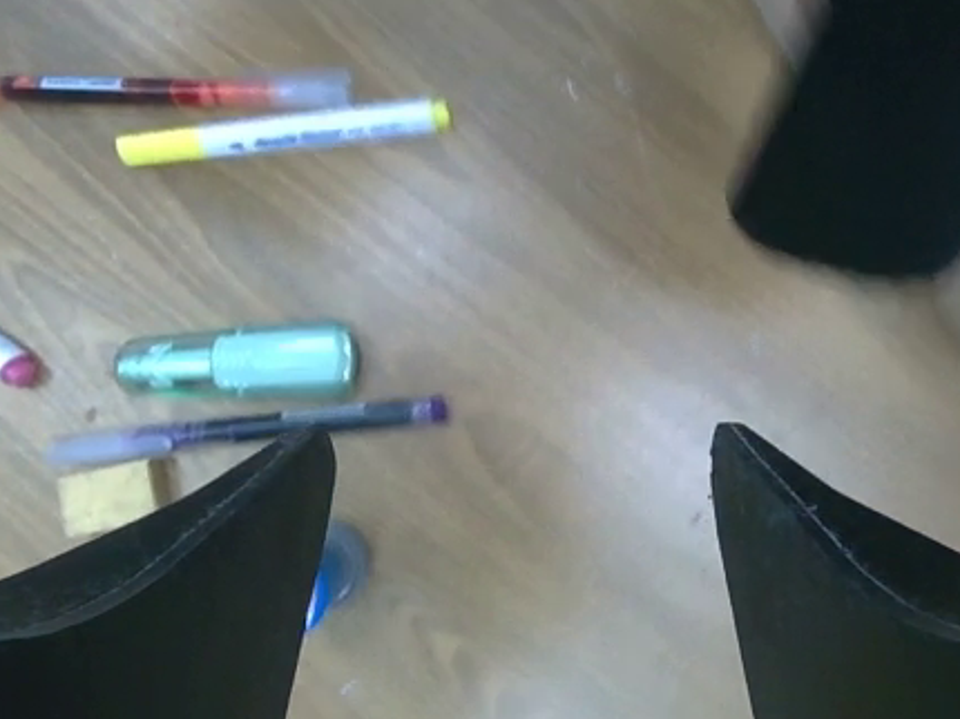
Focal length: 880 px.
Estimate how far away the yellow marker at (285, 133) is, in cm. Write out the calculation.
Real span ~ 12.4 cm
Endpoints: (119, 152), (450, 115)
Apparent span = sqrt((450 - 119)**2 + (152 - 115)**2) = 333 px
Depth = focal length * real span / apparent span = 880 * 12.4 / 333 = 32.8 cm
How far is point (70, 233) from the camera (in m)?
0.327
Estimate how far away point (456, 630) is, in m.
0.317
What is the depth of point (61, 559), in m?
0.092
